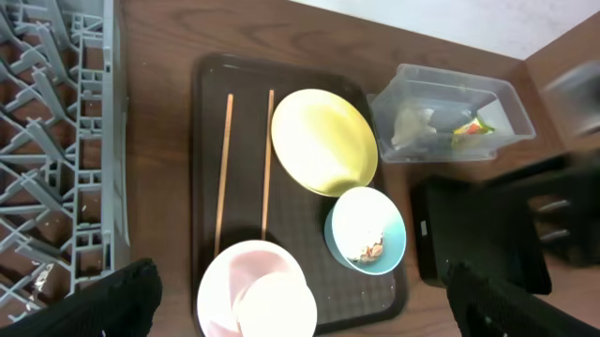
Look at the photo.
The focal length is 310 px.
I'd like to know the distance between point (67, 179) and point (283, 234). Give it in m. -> About 0.255 metres.
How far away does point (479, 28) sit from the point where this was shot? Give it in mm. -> About 753 millimetres.
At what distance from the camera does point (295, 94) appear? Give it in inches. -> About 18.9 inches.
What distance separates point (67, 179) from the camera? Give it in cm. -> About 32.3 centimetres.
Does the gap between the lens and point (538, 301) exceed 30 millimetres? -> Yes.
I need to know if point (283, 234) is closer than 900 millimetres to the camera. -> Yes.
